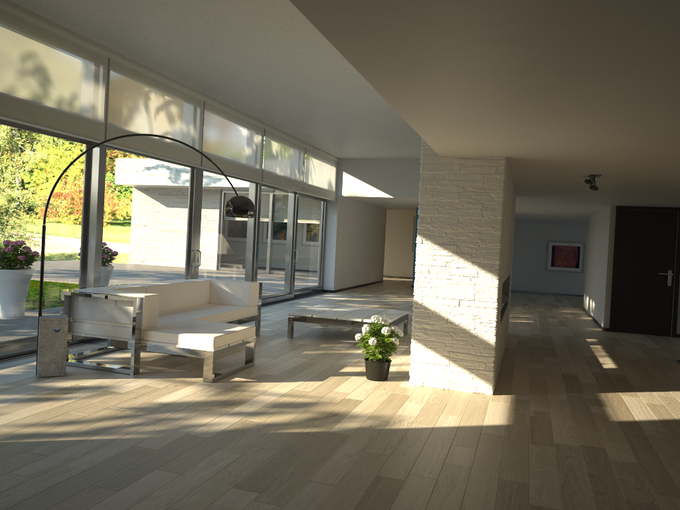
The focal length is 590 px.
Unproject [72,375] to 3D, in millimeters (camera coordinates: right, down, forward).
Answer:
(-2170, 1037, 4768)

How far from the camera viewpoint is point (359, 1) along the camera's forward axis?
1.84m

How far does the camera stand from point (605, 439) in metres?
3.82

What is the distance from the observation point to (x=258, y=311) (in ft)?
23.3

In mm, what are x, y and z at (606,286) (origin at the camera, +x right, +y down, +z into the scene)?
(4143, 608, 9149)

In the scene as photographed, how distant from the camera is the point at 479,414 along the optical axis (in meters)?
4.25

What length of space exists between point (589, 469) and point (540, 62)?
226 centimetres

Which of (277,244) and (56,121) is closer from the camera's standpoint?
(56,121)

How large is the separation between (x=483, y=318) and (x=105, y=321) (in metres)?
3.21

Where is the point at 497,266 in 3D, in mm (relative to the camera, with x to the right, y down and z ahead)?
(1284, 157, 4813)

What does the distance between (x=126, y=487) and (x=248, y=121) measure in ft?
23.3

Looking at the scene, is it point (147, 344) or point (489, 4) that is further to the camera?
point (147, 344)

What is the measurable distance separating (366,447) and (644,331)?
23.4 feet

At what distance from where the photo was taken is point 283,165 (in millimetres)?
10469

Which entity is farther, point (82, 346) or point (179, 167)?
point (179, 167)

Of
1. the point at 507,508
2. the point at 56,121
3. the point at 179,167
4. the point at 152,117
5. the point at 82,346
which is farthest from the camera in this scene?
the point at 179,167

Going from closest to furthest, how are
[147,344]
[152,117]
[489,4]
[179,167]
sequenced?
1. [489,4]
2. [147,344]
3. [152,117]
4. [179,167]

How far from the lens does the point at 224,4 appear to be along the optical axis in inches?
186

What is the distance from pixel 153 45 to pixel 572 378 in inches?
206

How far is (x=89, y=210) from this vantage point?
6.11 meters

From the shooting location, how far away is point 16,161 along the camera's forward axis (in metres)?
5.26

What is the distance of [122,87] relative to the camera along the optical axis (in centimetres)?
632

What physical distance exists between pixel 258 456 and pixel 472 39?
7.80ft
